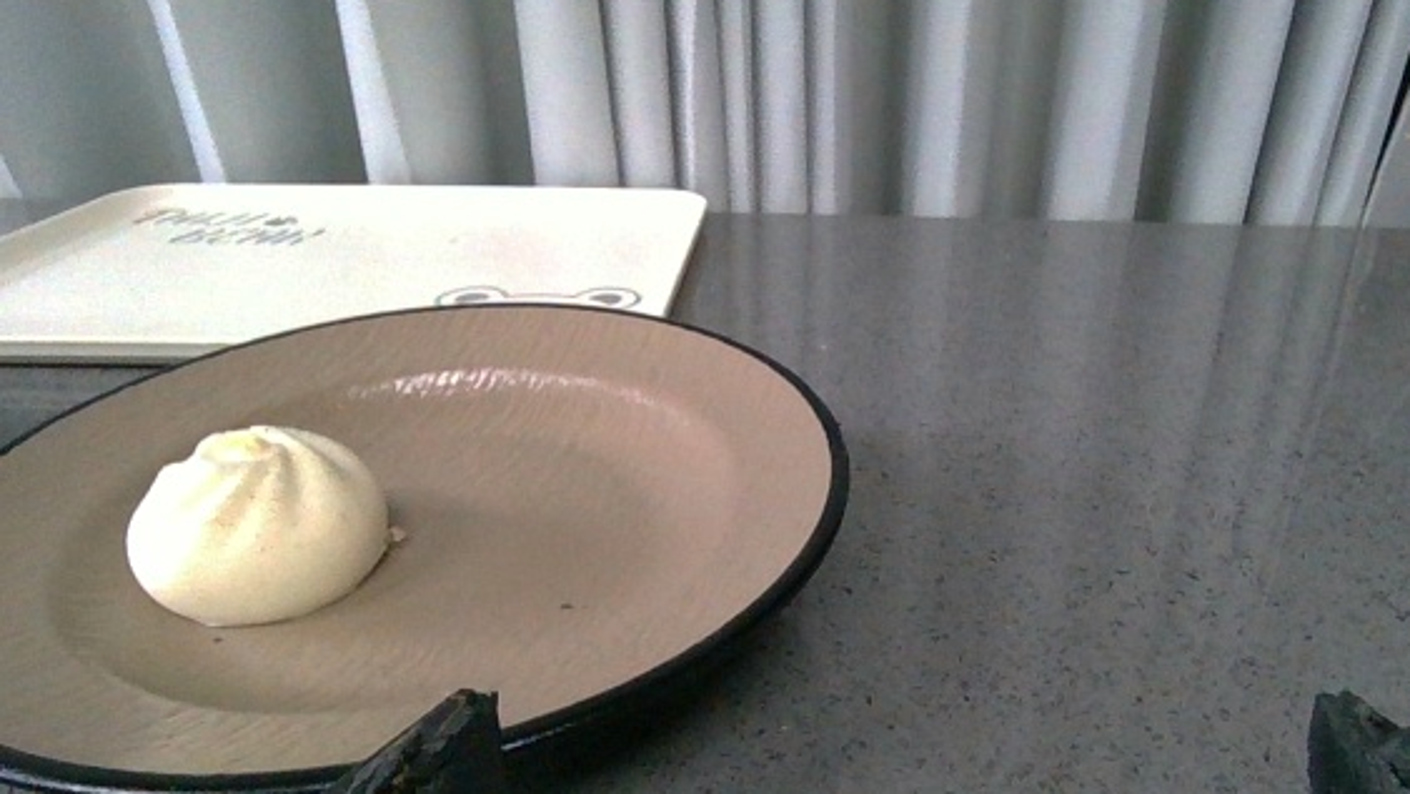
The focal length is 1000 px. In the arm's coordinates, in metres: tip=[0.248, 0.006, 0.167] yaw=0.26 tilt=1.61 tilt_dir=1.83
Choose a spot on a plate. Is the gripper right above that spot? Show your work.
Plate: pixel (627, 459)
Spot straight below the gripper: below the image
Offset right in the image: about -0.064 m
Offset up in the image: about 0.203 m
Image right, in the arm's axes = (cos(yaw), sin(yaw)) = (cos(0.26), sin(0.26)) = (0.966, 0.257)
Image up, in the arm's axes = (-sin(yaw), cos(yaw)) = (-0.257, 0.966)
Move = offset right * image right + offset up * image up = -0.064 * (0.966, 0.257) + 0.203 * (-0.257, 0.966) = (-0.114, 0.180) m
Goal = tip + move = (0.248, 0.006) + (-0.114, 0.180) = (0.134, 0.186) m
Distance to move = sqrt((-0.114)^2 + 0.180^2) = 0.213 m
Lined up (within 0.02 m)? 0.213 >= 0.02, so no
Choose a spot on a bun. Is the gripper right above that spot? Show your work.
Bun: pixel (259, 527)
Spot straight below the gripper: below the image
Offset right in the image: about -0.139 m
Offset up in the image: about 0.128 m
Image right, in the arm's axes = (cos(yaw), sin(yaw)) = (cos(0.26), sin(0.26)) = (0.966, 0.257)
Image up, in the arm's axes = (-sin(yaw), cos(yaw)) = (-0.257, 0.966)
Move = offset right * image right + offset up * image up = -0.139 * (0.966, 0.257) + 0.128 * (-0.257, 0.966) = (-0.167, 0.088) m
Goal = tip + move = (0.248, 0.006) + (-0.167, 0.088) = (0.081, 0.094) m
Distance to move = sqrt((-0.167)^2 + 0.088^2) = 0.189 m
Lined up (within 0.02 m)? 0.189 >= 0.02, so no
